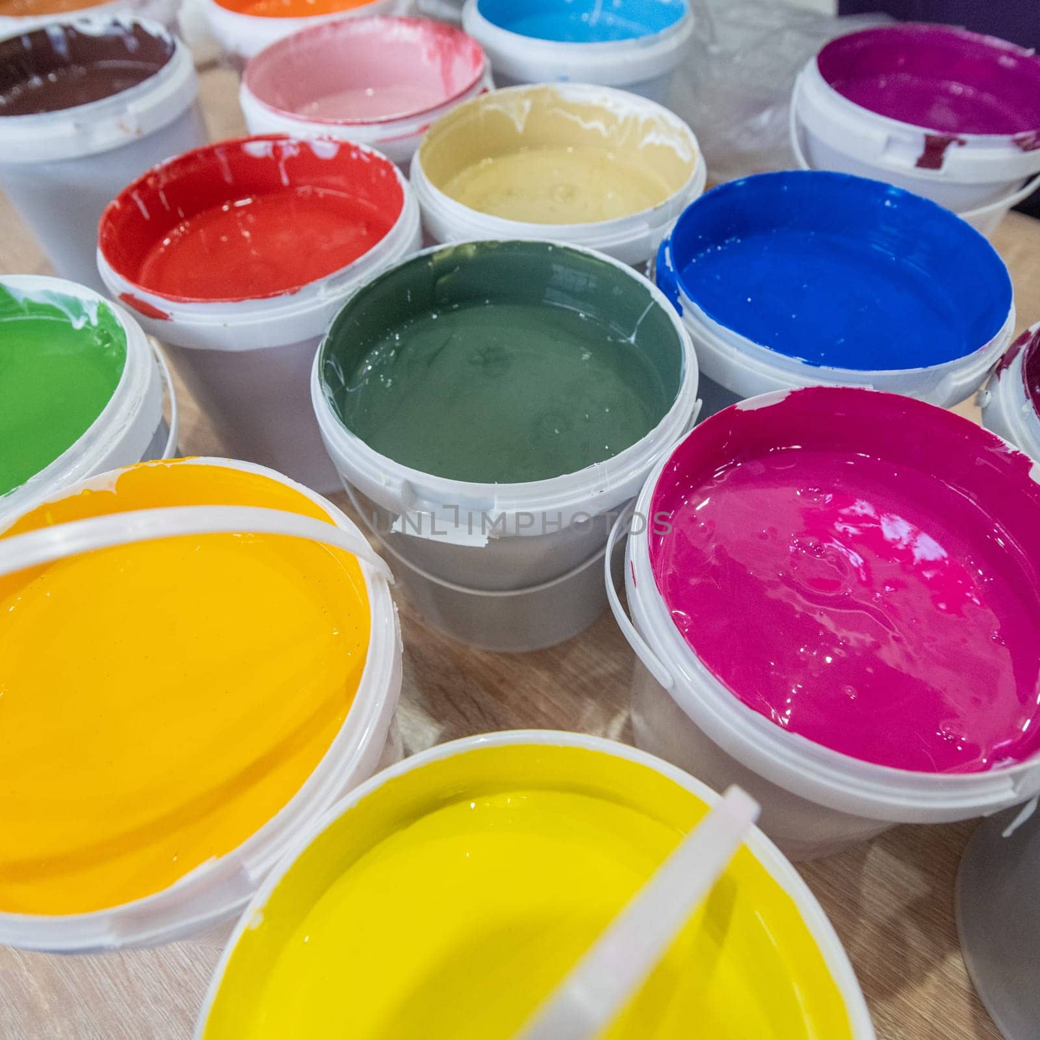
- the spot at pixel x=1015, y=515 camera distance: 0.337 m
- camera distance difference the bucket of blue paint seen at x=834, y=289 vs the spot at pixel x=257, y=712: 0.123 m
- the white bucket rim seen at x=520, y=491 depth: 0.334 m
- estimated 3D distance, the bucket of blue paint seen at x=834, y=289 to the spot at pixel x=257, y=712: 0.332 m
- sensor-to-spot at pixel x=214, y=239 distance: 0.465 m
